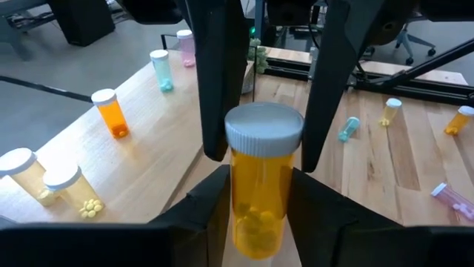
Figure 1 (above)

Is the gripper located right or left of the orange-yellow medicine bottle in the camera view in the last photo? right
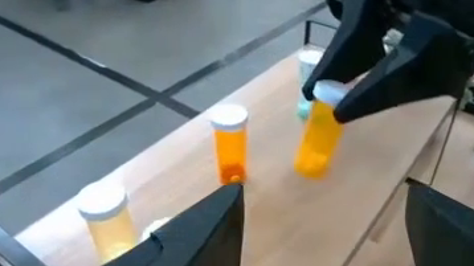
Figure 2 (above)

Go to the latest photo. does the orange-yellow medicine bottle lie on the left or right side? right
